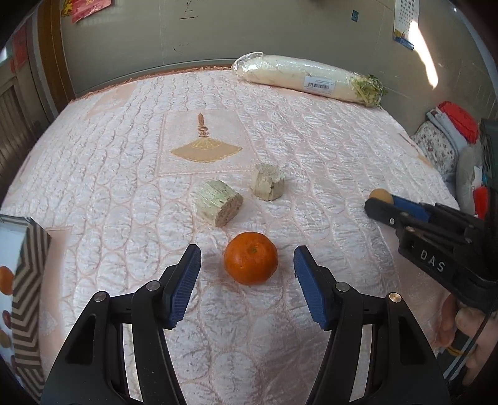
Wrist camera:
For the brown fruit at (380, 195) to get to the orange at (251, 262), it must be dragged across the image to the left.
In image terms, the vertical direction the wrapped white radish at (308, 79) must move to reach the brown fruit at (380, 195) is down.
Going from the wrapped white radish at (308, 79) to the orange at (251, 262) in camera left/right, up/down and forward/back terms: 11.2 cm to the left, 26.1 cm down and 17.8 cm back.
